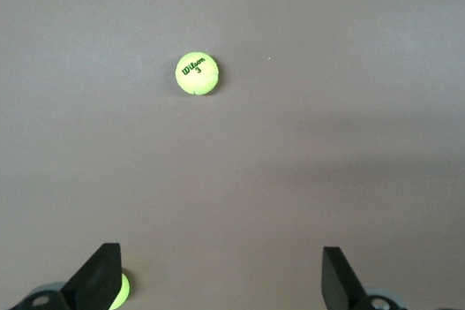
grip width for the ball near column 197, row 68 ... 2.6 inches
depth of the ball near column 197, row 68 ... 20.7 inches
